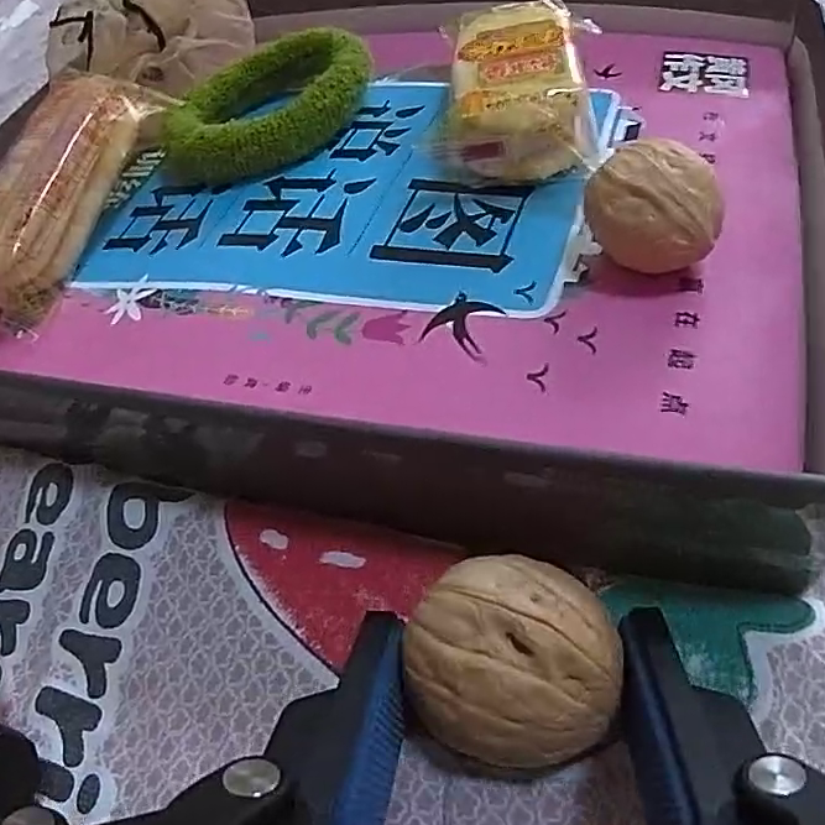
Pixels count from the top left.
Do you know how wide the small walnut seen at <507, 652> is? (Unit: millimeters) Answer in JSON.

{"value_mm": 32}

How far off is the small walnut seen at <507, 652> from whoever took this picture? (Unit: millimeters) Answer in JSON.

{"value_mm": 105}

